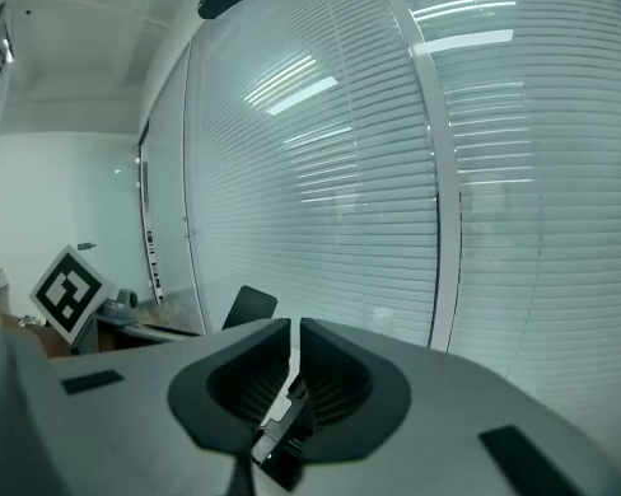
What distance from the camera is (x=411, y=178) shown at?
0.311 m

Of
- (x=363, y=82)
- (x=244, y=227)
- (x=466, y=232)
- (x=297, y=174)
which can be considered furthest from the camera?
(x=244, y=227)

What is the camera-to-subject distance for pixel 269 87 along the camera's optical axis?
0.448 m

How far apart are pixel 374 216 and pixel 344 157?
5.62 inches

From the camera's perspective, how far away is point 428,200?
11.89 inches

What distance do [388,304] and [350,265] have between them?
11.7 centimetres

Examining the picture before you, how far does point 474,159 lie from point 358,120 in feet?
0.757

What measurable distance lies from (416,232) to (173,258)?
1.368 meters

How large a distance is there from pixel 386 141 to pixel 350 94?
13.8 cm

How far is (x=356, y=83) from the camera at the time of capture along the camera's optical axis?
1.044ft

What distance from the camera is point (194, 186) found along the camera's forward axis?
2.581 ft

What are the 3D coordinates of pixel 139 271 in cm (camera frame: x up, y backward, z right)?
(-36.3, -205.5, -228.5)

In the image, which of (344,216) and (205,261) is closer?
(344,216)

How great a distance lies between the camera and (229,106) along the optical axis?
56.0cm

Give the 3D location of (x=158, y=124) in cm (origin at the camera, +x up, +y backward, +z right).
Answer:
(97.0, -109.1, -121.4)

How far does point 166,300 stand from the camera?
155.3 centimetres

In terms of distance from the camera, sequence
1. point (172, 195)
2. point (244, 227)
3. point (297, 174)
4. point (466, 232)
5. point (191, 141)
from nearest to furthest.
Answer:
point (466, 232), point (297, 174), point (244, 227), point (191, 141), point (172, 195)

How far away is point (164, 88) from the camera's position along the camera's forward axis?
979 mm

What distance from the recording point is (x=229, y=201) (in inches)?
25.23

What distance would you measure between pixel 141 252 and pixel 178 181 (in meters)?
1.981

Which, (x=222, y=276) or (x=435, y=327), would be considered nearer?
(x=435, y=327)

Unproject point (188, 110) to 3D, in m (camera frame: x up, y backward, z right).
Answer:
(0.704, -0.739, -0.627)

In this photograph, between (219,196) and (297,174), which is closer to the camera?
(297,174)
